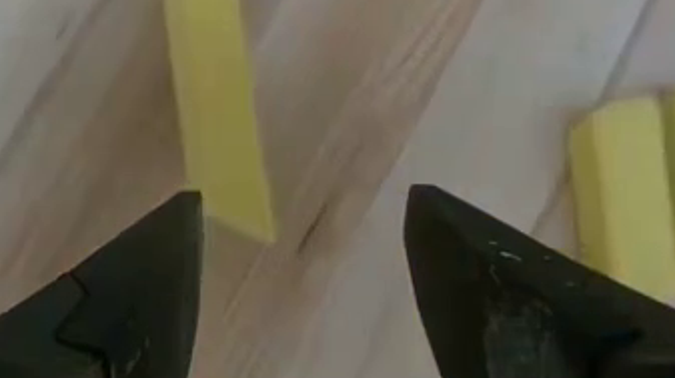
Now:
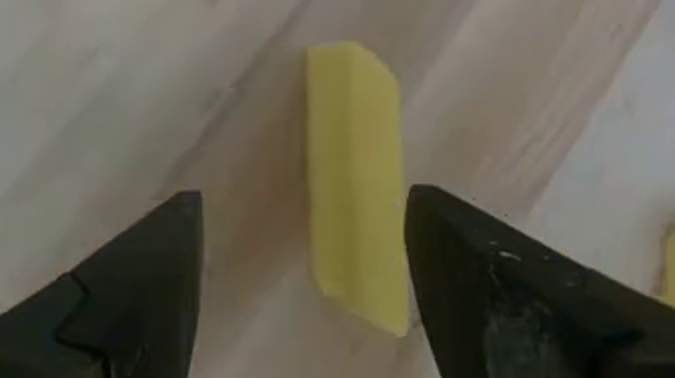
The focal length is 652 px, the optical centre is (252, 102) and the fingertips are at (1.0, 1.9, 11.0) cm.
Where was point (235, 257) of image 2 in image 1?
[106, 176]
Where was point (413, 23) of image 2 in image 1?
out of view
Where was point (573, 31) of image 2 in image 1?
out of view
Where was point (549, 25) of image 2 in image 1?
out of view
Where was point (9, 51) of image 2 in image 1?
out of view
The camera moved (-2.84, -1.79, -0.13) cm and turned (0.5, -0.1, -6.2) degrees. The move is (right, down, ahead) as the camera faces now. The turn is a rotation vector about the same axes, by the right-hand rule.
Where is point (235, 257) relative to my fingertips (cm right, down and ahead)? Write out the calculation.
In image 1: (106, 176)
Lens distortion: small
With the camera's turn undone = (106, 176) rotated by (-0.5, 0.1, 6.2) degrees = (100, 166)
Parallax in x = 100 − 235 = -135 px
Pixels from centre = 100 − 252 = -152 px
Depth = (focal length × move right − pixels from centre × move ahead) ÷ parallax = (652 × (-2.84) − (-152) × (-0.13)) ÷ (-135) = (-1851.68 − 19.76) ÷ (-135) = -1871.44 ÷ (-135) = 13.9 cm
Right of the camera = (x − centre x) × depth ÷ focal length = (235 − 252) × 13.9 ÷ 652 = -0.4 cm
Down from the camera = (y − centre y) × depth ÷ focal length = (257 − 102) × 13.9 ÷ 652 = 3.3 cm
From the fingertips = (right, down, depth) − fingertips = (-0.4, 3.3, 13.9) − (1.0, 1.9, 11.0) = (-1.4, 1.4, 2.9) cm
Would the fingertips close on that exact spot? no
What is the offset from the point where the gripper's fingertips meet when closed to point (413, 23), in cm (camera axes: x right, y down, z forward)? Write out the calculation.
In image 1: out of view, so can't triangulate
Depth ≈ 15.2 cm
Right of the camera = (x − centre x) × depth ÷ focal length = (413 − 252) × 15.2 ÷ 652 = 3.8 cm
Down from the camera = (y − centre y) × depth ÷ focal length = (23 − 102) × 15.2 ÷ 652 = -1.8 cm
From the fingertips = (right, down, depth) − fingertips = (3.8, -1.8, 15.2) − (1.0, 1.9, 11.0) = (2.8, -3.7, 4.2) cm
Would the fingertips close on that exact spot? no
